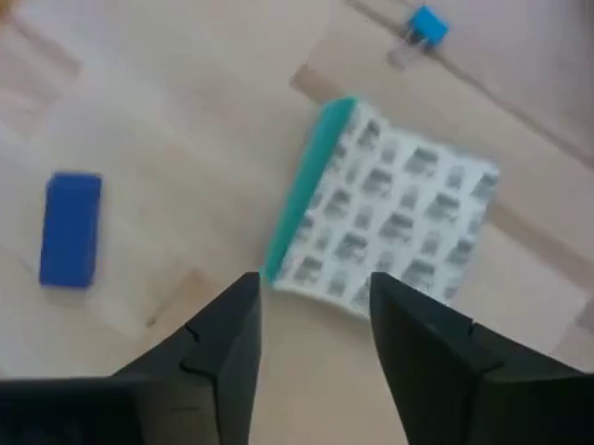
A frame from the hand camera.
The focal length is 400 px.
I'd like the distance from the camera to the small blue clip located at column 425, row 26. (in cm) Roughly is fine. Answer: Somewhere near 17 centimetres.
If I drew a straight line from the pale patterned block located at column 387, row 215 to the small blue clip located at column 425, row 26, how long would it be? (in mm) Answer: Looks like 80 millimetres.
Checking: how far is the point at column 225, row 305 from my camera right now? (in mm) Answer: Roughly 81 millimetres.
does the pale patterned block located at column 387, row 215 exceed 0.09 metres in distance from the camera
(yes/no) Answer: Yes
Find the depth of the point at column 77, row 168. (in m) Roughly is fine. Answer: About 0.18 metres from the camera.
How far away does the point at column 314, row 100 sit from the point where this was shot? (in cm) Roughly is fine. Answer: Roughly 17 centimetres.
